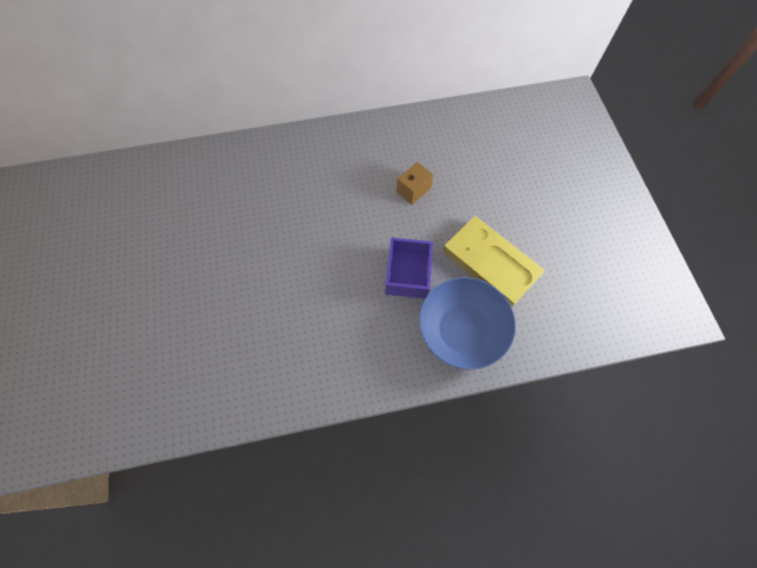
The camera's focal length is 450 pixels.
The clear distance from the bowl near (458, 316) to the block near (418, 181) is 26 cm.
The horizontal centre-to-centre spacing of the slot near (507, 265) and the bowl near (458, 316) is 19 cm.
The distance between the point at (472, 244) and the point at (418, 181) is 21 cm.
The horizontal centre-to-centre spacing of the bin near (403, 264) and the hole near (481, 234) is 21 cm.
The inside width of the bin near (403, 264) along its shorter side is 9 cm.
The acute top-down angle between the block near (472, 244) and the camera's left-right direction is 44°.
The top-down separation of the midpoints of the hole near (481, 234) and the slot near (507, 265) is 10 cm.
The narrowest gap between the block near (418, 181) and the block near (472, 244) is 15 cm.
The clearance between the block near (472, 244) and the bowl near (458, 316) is 2 cm.
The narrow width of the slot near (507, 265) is 5 cm.
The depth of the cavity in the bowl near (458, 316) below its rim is 6 cm.
